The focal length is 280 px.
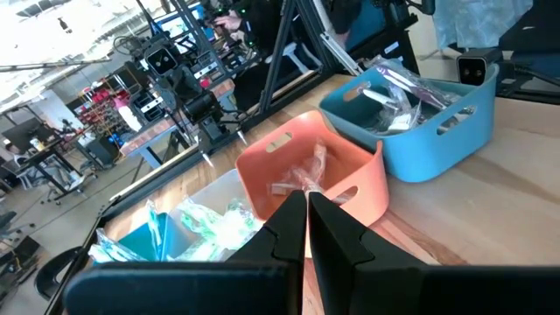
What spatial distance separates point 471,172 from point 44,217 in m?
5.318

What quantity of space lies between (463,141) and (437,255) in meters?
0.129

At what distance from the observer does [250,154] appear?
42.1cm

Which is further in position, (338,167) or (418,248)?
(338,167)

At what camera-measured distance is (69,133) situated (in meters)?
3.799

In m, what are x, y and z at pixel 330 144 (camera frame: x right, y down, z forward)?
(0.071, -0.022, 0.418)

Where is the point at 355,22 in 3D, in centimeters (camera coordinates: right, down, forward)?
(21.5, -40.2, 82.3)

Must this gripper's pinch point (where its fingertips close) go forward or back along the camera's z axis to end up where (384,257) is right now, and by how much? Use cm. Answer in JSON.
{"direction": "back", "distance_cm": 5.0}

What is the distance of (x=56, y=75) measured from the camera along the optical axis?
358.5 centimetres

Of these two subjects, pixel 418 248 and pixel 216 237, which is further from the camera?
pixel 216 237

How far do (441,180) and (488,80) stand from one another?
10.8 centimetres

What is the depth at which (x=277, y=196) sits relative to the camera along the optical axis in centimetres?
41.6

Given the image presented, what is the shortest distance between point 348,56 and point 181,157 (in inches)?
20.81

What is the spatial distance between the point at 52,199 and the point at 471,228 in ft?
17.500

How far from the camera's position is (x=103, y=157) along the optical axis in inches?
168.41

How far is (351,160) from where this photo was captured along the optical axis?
367mm

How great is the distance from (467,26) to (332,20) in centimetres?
200.5

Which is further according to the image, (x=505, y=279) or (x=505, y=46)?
(x=505, y=46)

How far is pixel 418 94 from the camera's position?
373mm

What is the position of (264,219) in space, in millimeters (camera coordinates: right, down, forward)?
(-17, 58, 277)

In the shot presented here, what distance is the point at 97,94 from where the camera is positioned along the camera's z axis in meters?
3.813

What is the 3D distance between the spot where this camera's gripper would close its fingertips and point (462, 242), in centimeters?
19.8

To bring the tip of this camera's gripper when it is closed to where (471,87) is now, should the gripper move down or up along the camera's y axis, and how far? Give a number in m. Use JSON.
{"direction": "up", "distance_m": 0.101}

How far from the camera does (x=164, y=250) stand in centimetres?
34.4

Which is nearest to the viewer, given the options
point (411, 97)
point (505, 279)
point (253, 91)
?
point (505, 279)

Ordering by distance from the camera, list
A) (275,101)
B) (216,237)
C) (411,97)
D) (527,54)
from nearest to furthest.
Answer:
(216,237), (411,97), (275,101), (527,54)

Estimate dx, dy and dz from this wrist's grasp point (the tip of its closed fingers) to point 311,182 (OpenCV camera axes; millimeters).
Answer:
(26, 8, 237)
